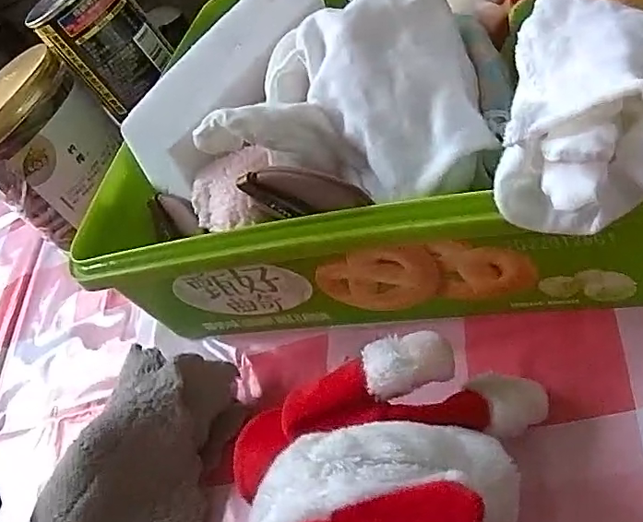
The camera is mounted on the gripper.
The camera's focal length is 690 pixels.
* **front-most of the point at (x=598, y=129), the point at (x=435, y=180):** the point at (x=598, y=129)
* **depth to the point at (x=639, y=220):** 17 cm
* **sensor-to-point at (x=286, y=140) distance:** 23 cm
